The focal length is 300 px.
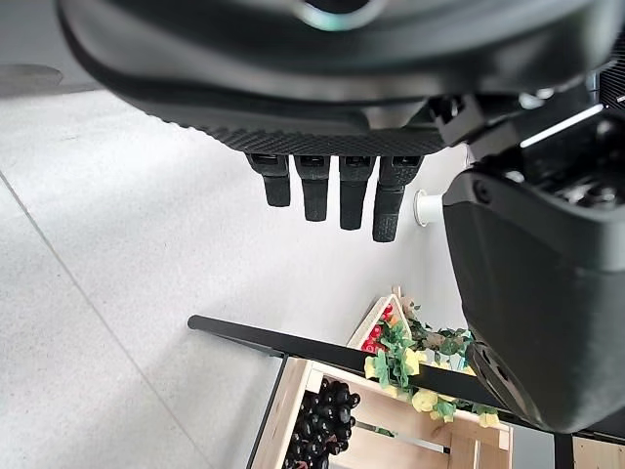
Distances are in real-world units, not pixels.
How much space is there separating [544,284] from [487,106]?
36mm

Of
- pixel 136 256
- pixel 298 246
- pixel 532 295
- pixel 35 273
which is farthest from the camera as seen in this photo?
pixel 298 246

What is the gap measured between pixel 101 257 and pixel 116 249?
0.094 feet

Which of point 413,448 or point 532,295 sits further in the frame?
point 413,448

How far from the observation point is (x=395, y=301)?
134.0 centimetres

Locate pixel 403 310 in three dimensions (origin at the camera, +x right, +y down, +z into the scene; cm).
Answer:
(39.5, 34.6, 153.8)

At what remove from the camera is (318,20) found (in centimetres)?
4.2

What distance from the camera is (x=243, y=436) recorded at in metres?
0.775

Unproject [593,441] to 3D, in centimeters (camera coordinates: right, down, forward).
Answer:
(26.6, 19.9, 29.1)

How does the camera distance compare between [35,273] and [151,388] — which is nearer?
[35,273]

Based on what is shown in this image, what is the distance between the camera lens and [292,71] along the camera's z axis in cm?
4.8

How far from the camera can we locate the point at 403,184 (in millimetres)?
136

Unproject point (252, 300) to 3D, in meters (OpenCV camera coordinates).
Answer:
(-0.209, 0.156, 0.813)

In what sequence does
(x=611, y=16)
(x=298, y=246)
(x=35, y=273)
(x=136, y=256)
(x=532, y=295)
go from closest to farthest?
(x=611, y=16) < (x=532, y=295) < (x=35, y=273) < (x=136, y=256) < (x=298, y=246)

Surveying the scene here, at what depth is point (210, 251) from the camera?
717mm

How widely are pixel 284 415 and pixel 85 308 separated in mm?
410

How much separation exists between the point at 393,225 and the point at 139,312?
1.989ft

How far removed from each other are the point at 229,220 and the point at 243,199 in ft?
0.246

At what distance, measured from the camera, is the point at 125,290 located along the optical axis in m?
0.569

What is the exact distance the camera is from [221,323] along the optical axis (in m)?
0.611

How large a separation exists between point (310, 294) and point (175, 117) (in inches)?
38.31

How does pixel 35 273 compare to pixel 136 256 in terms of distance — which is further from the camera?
pixel 136 256

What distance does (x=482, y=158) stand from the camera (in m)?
0.061
